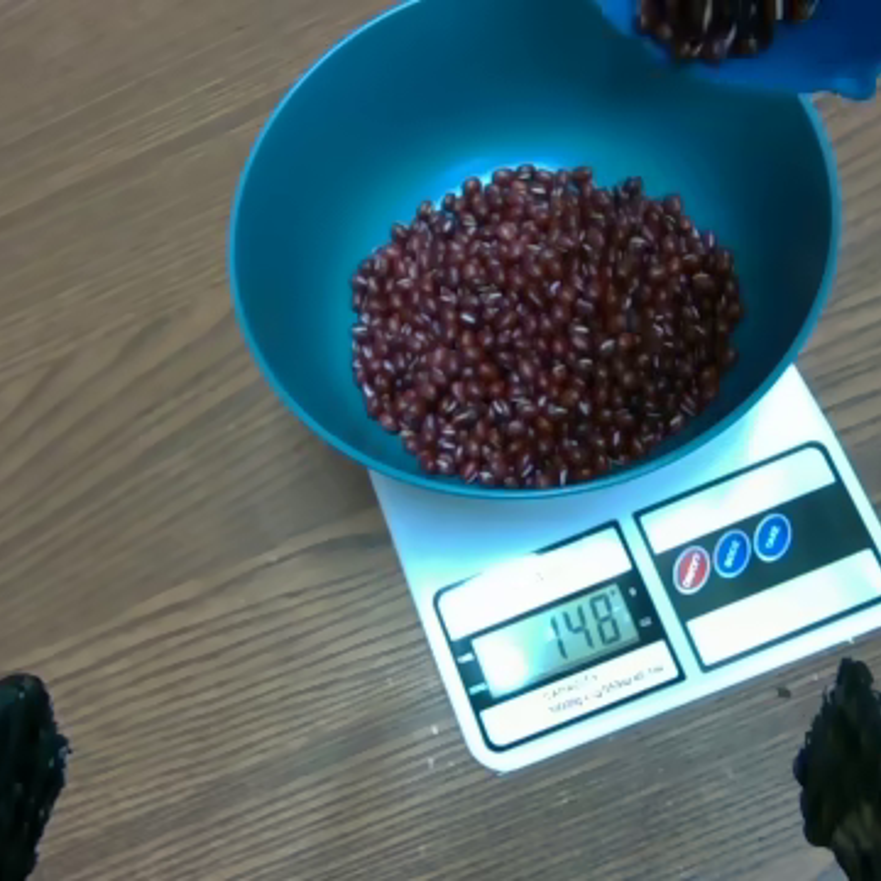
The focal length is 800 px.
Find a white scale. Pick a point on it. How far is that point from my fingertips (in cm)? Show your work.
Where the fingertips would meet: at (440, 724), depth ≈ 9.5 cm
White scale: at (617, 598), depth ≈ 26.4 cm
Ahead = object depth - fingertip depth = 26.4 - 9.5 = 16.9 cm
Right of the fingertips ≈ 5.7 cm
Down from the fingertips ≈ 1.8 cm
Straight-line distance = √(ahead² + right² + down²) = √(16.9² + 5.7² + 1.8²) = 17.9 cm
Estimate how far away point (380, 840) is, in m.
0.27
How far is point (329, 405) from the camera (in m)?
0.25
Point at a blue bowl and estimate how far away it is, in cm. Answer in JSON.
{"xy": [471, 86], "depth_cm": 27.4}
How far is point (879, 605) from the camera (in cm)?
25.4
